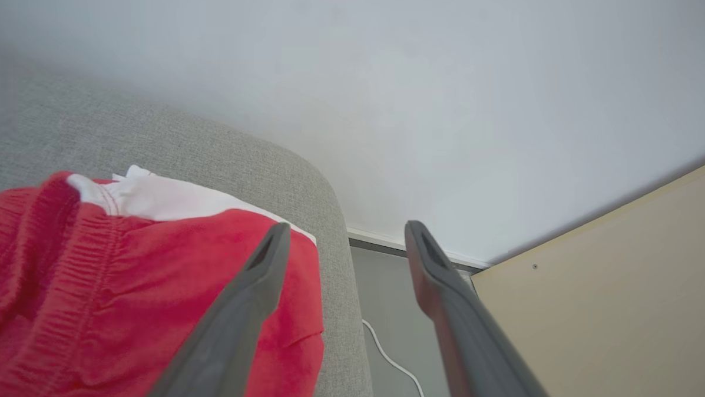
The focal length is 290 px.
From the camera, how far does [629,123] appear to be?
49.3cm

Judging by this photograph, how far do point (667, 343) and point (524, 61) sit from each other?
581mm

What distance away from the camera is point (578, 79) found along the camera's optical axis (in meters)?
0.41

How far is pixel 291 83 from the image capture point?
365 mm

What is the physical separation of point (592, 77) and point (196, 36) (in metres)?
0.52

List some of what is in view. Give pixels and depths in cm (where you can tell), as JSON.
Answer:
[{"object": "beige panel", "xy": [616, 295], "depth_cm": 57.2}, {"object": "thin white cable", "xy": [391, 361]}]

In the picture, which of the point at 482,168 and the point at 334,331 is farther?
the point at 482,168

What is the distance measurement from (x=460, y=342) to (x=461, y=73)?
39.0 cm

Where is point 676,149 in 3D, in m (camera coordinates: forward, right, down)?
(0.546, 0.650, -0.101)

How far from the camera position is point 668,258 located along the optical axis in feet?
1.72

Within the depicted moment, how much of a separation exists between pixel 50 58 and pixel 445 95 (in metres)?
0.46

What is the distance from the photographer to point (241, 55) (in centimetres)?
33.5

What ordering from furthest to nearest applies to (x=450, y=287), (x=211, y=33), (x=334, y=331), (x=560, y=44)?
(x=560, y=44) > (x=211, y=33) > (x=334, y=331) > (x=450, y=287)

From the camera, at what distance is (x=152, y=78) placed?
1.115 ft

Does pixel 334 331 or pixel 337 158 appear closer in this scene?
pixel 334 331

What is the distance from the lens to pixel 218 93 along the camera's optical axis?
36.2 centimetres

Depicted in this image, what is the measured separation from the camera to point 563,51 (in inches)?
14.84

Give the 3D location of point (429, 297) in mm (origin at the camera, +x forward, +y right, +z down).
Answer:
(82, 22, 29)
